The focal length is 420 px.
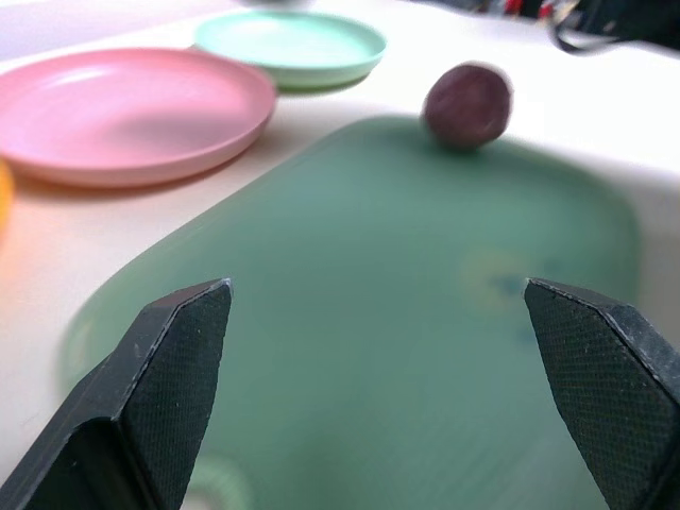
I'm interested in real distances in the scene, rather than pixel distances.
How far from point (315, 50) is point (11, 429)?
432 millimetres

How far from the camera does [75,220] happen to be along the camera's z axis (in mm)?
228

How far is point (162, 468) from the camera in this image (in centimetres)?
6.5

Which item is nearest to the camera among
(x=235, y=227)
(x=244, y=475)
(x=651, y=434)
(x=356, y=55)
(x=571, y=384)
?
(x=651, y=434)

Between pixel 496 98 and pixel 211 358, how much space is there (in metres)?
0.256

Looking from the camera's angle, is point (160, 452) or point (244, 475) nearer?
point (160, 452)

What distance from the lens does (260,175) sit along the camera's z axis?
0.881 ft

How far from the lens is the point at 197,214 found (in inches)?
9.36

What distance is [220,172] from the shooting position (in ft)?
0.892

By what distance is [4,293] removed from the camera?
7.35 inches

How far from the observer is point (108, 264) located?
0.670 ft

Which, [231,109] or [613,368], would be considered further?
[231,109]

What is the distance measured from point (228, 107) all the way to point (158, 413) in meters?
0.306

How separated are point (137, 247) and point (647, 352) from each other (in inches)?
8.44

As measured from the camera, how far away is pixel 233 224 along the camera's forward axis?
231 mm

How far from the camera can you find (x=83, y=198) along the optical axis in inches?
9.59

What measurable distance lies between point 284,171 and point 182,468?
0.732 ft

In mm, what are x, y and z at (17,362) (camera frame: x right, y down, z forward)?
(-126, 42, 161)

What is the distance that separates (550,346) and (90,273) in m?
0.198

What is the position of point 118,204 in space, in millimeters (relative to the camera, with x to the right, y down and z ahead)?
(-128, -30, 241)

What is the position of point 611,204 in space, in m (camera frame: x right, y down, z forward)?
(0.174, -0.034, 0.266)

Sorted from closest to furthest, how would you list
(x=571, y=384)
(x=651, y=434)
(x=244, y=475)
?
(x=651, y=434) < (x=571, y=384) < (x=244, y=475)

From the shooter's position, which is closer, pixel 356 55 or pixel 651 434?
pixel 651 434
